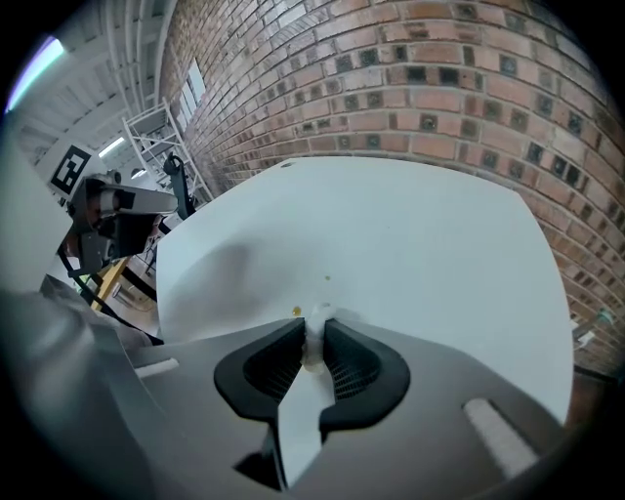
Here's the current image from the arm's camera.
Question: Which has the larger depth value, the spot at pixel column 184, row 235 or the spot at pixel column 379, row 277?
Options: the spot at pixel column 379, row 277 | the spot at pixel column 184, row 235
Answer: the spot at pixel column 184, row 235

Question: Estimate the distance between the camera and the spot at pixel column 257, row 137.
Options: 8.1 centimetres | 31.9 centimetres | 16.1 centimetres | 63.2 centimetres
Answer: 63.2 centimetres

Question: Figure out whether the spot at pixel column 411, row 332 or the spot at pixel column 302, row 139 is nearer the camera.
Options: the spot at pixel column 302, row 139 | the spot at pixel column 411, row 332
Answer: the spot at pixel column 411, row 332

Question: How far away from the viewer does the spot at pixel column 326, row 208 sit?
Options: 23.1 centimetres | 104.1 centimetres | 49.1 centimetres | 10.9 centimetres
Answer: 23.1 centimetres

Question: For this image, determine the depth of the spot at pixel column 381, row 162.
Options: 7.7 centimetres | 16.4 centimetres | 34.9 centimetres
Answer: 34.9 centimetres

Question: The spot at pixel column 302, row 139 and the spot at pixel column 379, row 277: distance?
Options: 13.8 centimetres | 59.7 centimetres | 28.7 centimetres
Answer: 59.7 centimetres

